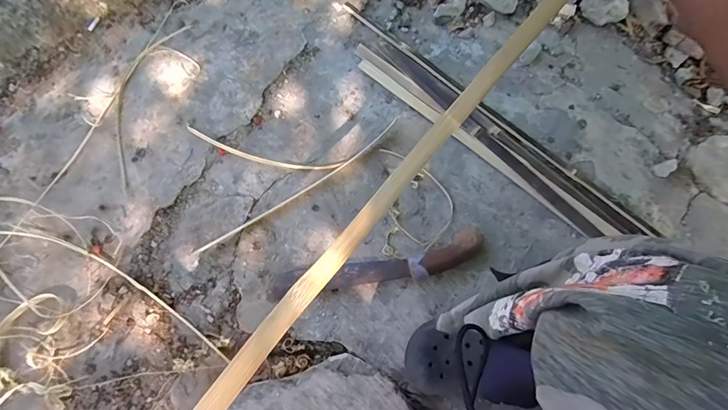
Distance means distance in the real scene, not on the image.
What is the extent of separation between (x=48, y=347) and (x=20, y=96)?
54.0 centimetres

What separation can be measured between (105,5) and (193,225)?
576 millimetres

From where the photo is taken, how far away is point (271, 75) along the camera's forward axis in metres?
0.885

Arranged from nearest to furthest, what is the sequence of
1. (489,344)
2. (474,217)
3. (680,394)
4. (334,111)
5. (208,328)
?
(680,394) < (489,344) < (208,328) < (474,217) < (334,111)

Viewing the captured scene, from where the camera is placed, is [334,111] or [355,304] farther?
[334,111]

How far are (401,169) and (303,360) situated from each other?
1.515 ft

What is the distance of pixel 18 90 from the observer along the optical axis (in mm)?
849

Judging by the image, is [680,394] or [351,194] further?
[351,194]

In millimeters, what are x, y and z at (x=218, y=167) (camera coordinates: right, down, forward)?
(-300, -78, 815)

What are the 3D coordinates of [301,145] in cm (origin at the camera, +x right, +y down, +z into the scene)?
(-13.2, -12.7, 83.9)

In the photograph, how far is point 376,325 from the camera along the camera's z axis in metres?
0.710

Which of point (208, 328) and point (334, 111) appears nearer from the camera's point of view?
point (208, 328)

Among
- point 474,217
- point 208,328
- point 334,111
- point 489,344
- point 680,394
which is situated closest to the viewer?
point 680,394

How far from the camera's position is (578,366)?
0.856ft

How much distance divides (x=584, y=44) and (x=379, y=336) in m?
0.825

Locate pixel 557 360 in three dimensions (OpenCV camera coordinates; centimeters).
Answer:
(13.3, 10.6, 27.1)

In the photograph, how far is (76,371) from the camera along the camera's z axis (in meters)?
0.676

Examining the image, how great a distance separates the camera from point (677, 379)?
219 mm

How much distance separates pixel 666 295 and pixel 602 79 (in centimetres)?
84.2

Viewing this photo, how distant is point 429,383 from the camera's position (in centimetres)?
62.5

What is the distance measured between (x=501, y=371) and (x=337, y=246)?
0.813 feet

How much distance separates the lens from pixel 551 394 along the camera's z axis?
0.840 feet

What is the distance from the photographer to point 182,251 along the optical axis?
75.5 centimetres
